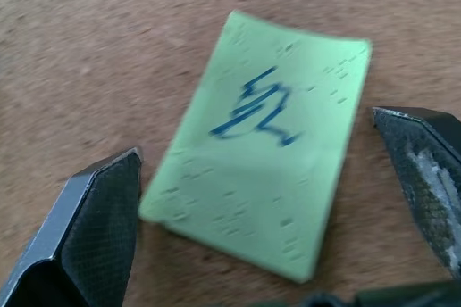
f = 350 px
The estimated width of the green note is 5.2 cm.
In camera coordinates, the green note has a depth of 10.7 cm.
